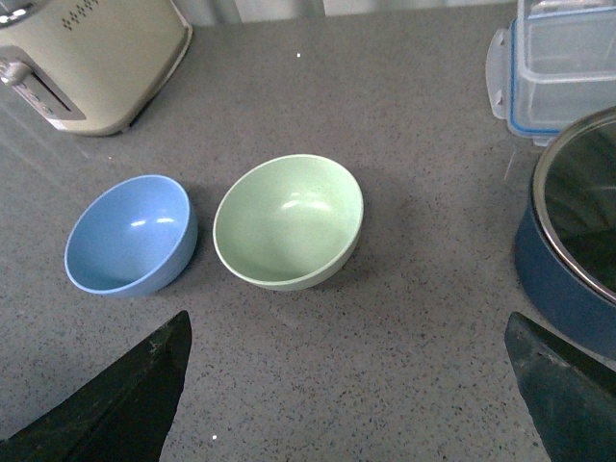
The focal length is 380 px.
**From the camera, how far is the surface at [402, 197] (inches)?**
~15.0 inches.

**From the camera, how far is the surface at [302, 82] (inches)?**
~20.7 inches.

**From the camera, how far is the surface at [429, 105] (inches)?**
~17.3 inches.

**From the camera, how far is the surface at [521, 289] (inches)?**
~12.0 inches.

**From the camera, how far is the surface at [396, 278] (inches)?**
~13.3 inches.

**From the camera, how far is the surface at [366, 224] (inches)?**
~14.7 inches.

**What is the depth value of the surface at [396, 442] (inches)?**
~10.6 inches.

